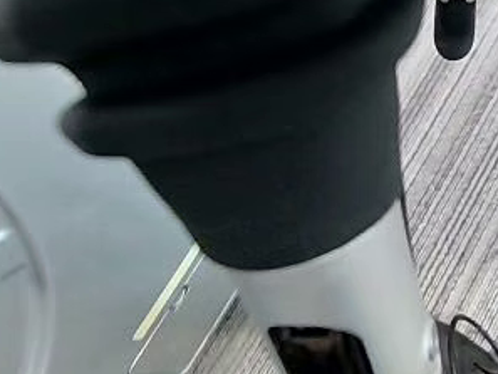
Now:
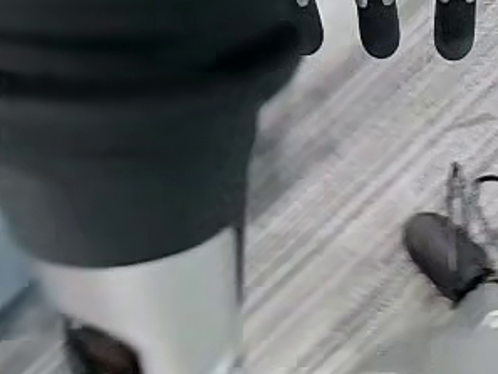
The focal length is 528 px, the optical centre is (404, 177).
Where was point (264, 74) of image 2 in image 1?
on the gripper
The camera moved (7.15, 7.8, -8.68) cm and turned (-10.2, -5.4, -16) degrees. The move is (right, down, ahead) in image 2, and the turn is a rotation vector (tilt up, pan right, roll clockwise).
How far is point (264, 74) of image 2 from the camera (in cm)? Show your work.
In image 1: it moves with the camera, so can't triangulate
Estimated depth ≈ 7.4 cm
